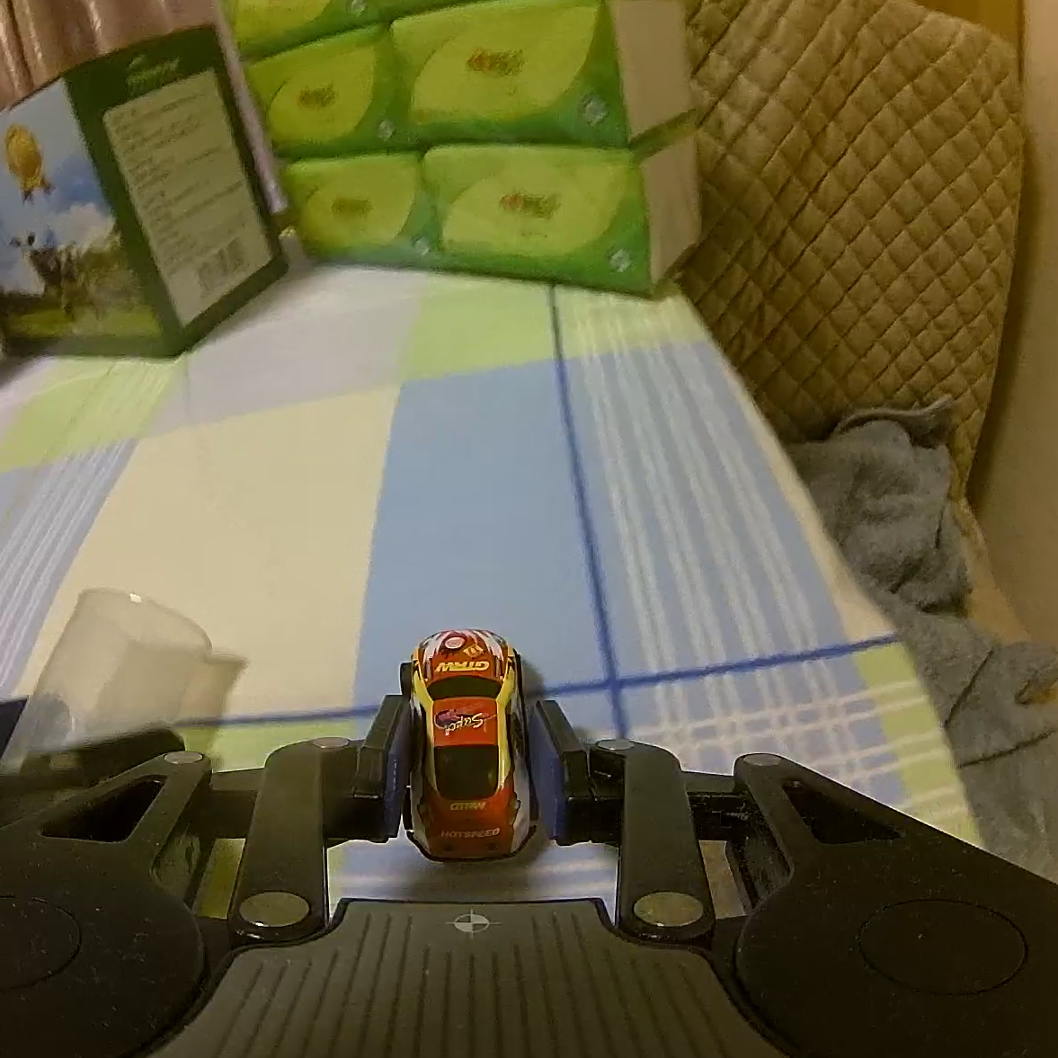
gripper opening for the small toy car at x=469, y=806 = 2.1 centimeters.
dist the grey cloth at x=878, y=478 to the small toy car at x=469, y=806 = 53.6 centimeters.
